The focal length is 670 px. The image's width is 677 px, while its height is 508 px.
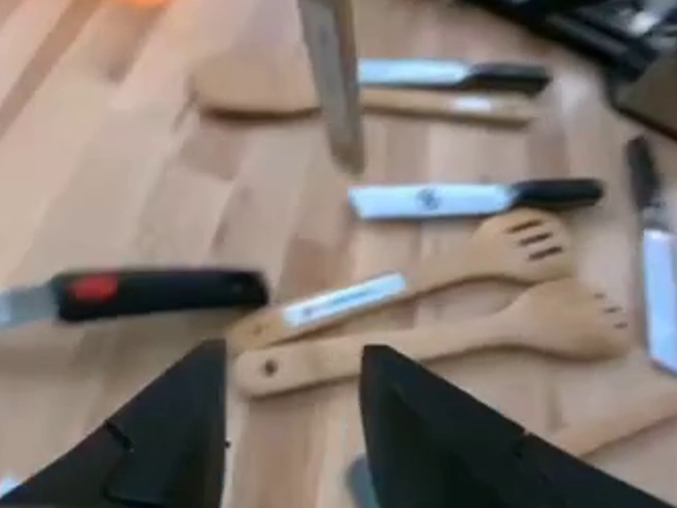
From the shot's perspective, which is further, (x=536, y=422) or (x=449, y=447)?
(x=536, y=422)

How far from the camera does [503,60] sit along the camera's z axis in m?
0.68

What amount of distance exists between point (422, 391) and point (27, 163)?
335 mm

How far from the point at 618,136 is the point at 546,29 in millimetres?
144

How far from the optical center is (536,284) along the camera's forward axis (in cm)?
48.2

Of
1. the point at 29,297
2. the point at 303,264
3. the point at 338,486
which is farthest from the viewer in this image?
the point at 303,264

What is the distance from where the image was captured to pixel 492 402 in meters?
0.41

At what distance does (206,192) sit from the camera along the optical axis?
0.41 meters

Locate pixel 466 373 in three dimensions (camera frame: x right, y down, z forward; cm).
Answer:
(7.4, 7.1, 41.0)

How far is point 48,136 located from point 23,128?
0.01 m

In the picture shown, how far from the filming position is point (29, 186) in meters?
0.35

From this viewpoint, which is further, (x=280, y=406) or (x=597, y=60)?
(x=597, y=60)

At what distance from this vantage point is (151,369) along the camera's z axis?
31.8 centimetres

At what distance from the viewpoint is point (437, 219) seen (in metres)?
0.48

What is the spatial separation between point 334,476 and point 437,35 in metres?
0.46

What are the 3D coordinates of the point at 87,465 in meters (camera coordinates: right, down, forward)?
(-0.025, 0.021, 0.063)

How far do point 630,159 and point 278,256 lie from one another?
0.40 meters

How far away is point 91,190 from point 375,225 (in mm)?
186

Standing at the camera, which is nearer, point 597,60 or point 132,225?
point 132,225

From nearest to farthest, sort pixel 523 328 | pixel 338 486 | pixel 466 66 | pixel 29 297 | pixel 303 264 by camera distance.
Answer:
1. pixel 29 297
2. pixel 338 486
3. pixel 303 264
4. pixel 523 328
5. pixel 466 66

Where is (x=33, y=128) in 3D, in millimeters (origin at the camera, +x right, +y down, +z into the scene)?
(-180, -75, 373)

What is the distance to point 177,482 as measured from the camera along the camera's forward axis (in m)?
0.06

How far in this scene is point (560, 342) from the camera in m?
0.45
